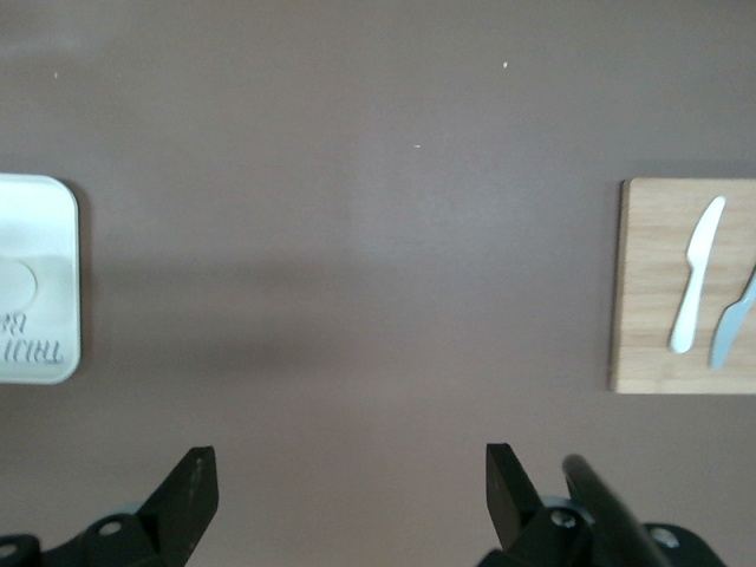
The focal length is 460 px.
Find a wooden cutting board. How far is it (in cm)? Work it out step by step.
Position in the image: (663, 209)
Opposite edges: (683, 180), (683, 392)
Size in the image = 392 - 180 = 212 px
True size: about 23.5 cm
Distance = focal length * true size / size in the image = 460 * 23.5 / 212 = 51.0 cm
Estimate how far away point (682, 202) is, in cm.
48.9
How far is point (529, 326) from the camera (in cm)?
51.1
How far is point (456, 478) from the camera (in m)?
0.53
